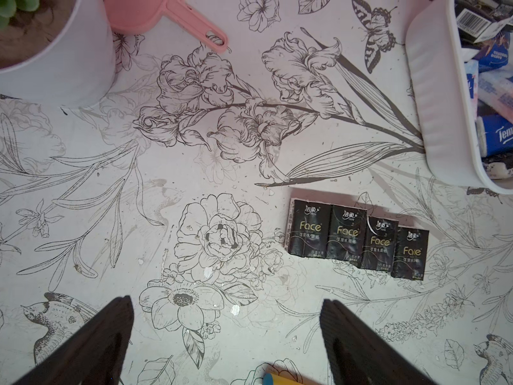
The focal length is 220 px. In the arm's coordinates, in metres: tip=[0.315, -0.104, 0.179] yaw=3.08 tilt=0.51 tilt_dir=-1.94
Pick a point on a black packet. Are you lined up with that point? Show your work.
Black packet: pixel (412, 238)
Going straight down, the gripper lands at: (206, 236)
Gap right in the image ≈ 0.257 m
Gap up in the image ≈ -0.006 m
Image right, in the arm's axes = (cos(yaw), sin(yaw)) = (cos(3.08), sin(3.08)) = (-0.998, 0.062)
Image up, in the arm's axes = (-sin(yaw), cos(yaw)) = (-0.062, -0.998)
Move = gap right · image right + gap up · image up = 0.257 · (-0.998, 0.062) + (-0.006) · (-0.062, -0.998) = (-0.256, 0.022) m
Goal = tip + move = (0.315, -0.104) + (-0.256, 0.022) = (0.059, -0.082) m
Distance to move = √((-0.256)² + 0.022²) = 0.257 m
Lined up (within 0.02 m)? 0.257 ≥ 0.02, so no
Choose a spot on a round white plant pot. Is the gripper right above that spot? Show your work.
Round white plant pot: pixel (66, 76)
Going straight down, the gripper lands at: (206, 236)
Gap right in the image ≈ -0.111 m
Gap up in the image ≈ 0.131 m
Image right, in the arm's axes = (cos(yaw), sin(yaw)) = (cos(3.08), sin(3.08)) = (-0.998, 0.062)
Image up, in the arm's axes = (-sin(yaw), cos(yaw)) = (-0.062, -0.998)
Move = gap right · image right + gap up · image up = -0.111 · (-0.998, 0.062) + 0.131 · (-0.062, -0.998) = (0.103, -0.138) m
Goal = tip + move = (0.315, -0.104) + (0.103, -0.138) = (0.418, -0.242) m
Distance to move = √(0.103² + (-0.138)²) = 0.172 m
Lined up (within 0.02 m)? 0.172 ≥ 0.02, so no
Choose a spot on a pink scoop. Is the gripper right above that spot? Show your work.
Pink scoop: pixel (134, 16)
Going straight down, the gripper lands at: (206, 236)
Gap right in the image ≈ -0.080 m
Gap up in the image ≈ 0.232 m
Image right, in the arm's axes = (cos(yaw), sin(yaw)) = (cos(3.08), sin(3.08)) = (-0.998, 0.062)
Image up, in the arm's axes = (-sin(yaw), cos(yaw)) = (-0.062, -0.998)
Move = gap right · image right + gap up · image up = -0.080 · (-0.998, 0.062) + 0.232 · (-0.062, -0.998) = (0.065, -0.236) m
Goal = tip + move = (0.315, -0.104) + (0.065, -0.236) = (0.380, -0.340) m
Distance to move = √(0.065² + (-0.236)²) = 0.245 m
Lined up (within 0.02 m)? 0.245 ≥ 0.02, so no
